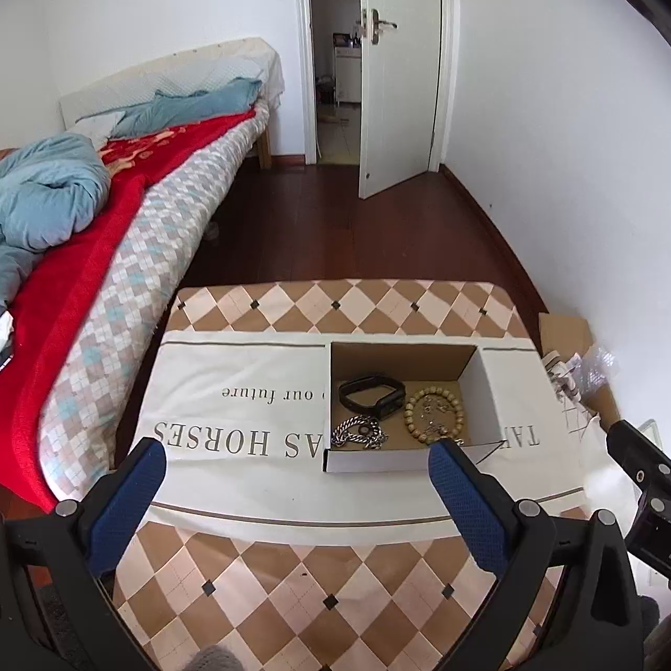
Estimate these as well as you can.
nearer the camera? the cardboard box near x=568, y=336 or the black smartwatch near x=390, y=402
Of the cardboard box near x=568, y=336 and the black smartwatch near x=390, y=402, the shallower in depth is the black smartwatch.
